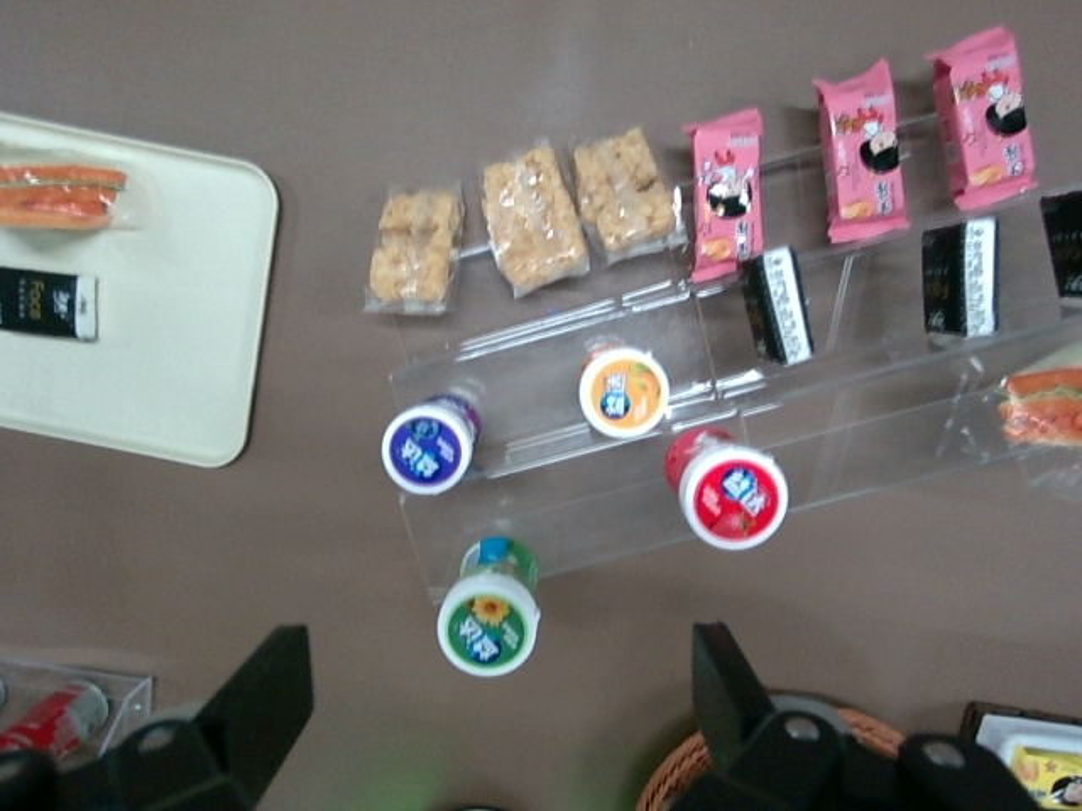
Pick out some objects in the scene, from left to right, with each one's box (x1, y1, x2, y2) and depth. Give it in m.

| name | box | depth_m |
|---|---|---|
| white serving tray | [0, 113, 279, 468] | 0.575 |
| red can | [0, 681, 108, 759] | 0.564 |
| clear plastic tray | [0, 659, 154, 769] | 0.604 |
| black snack box | [0, 267, 96, 341] | 0.540 |
| clear plastic tray | [391, 118, 1082, 600] | 0.560 |
| clear plastic tray | [396, 115, 957, 360] | 0.542 |
| red can | [666, 427, 788, 551] | 0.342 |
| pink snack packet | [685, 108, 764, 282] | 0.479 |
| black snack box | [740, 247, 813, 365] | 0.416 |
| pink snack packet | [813, 59, 910, 243] | 0.474 |
| black snack box | [921, 216, 999, 338] | 0.414 |
| pink snack packet | [926, 27, 1036, 210] | 0.470 |
| white serving tray | [975, 715, 1082, 765] | 0.581 |
| wrapped sandwich | [999, 343, 1082, 446] | 0.384 |

